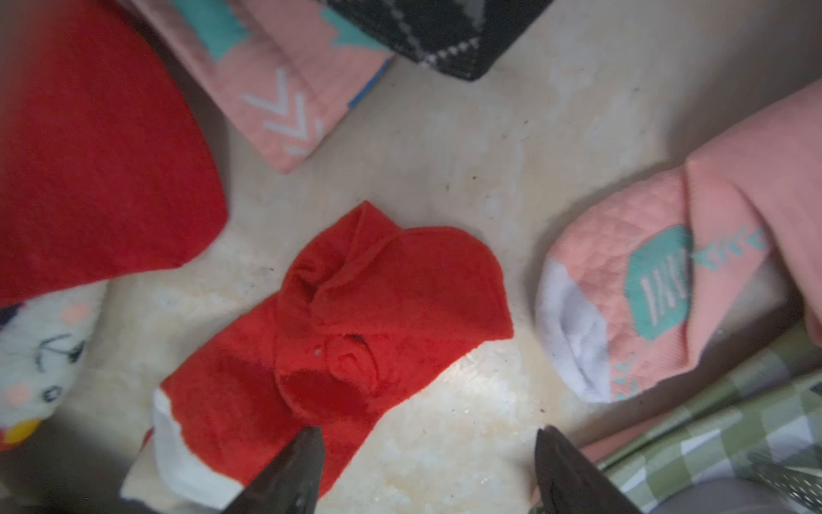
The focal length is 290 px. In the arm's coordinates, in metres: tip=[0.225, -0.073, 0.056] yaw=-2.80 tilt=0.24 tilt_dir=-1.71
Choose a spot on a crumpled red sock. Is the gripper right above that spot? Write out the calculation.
Crumpled red sock: at (355, 320)
Where the gripper would land: (411, 362)
Error right in the picture ≈ -0.024 m
Error up in the picture ≈ 0.023 m
Picture right, in the arm's axes = (cos(yaw), sin(yaw)) = (cos(-2.80), sin(-2.80)) = (-0.942, -0.335)
Picture up, in the arm's axes = (-sin(yaw), cos(yaw)) = (0.335, -0.942)
Move = error right · picture right + error up · picture up = -0.024 · (-0.942, -0.335) + 0.023 · (0.335, -0.942) = (0.030, -0.014) m
New position = tip + move = (0.225, -0.073) + (0.030, -0.014) = (0.255, -0.087) m
Length of the move = √(0.030² + (-0.014)²) = 0.033 m
Lined up (within 0.02 m)? 0.033 ≥ 0.02, so no
